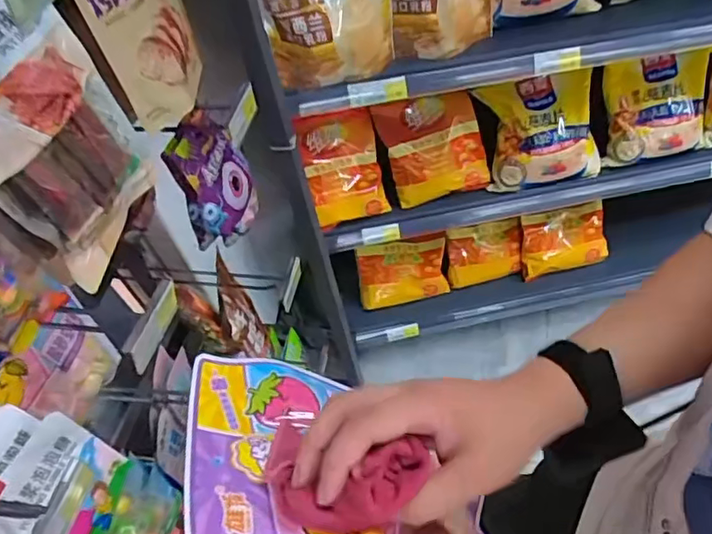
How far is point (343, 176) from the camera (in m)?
1.189
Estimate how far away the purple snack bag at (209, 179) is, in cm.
78.0
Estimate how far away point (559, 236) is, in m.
1.441
